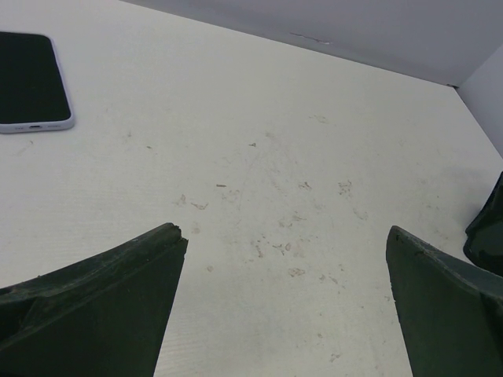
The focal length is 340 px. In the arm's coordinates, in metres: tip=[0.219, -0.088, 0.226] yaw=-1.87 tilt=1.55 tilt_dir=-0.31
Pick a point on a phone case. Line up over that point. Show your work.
Phone case: pixel (63, 125)
Where the gripper would land: (185, 345)
Offset right in the image ~ -0.177 m
Offset up in the image ~ 0.205 m
Image right, in the arm's axes = (cos(yaw), sin(yaw)) = (cos(-1.87), sin(-1.87)) = (-0.295, -0.956)
Image up, in the arm's axes = (-sin(yaw), cos(yaw)) = (0.956, -0.295)
Move = offset right * image right + offset up * image up = -0.177 * (-0.295, -0.956) + 0.205 * (0.956, -0.295) = (0.248, 0.109) m
New position = tip + move = (0.219, -0.088) + (0.248, 0.109) = (0.467, 0.021) m
Length of the move = sqrt(0.248**2 + 0.109**2) = 0.271 m
Lined up already (within 0.02 m)? 0.271 >= 0.02, so no
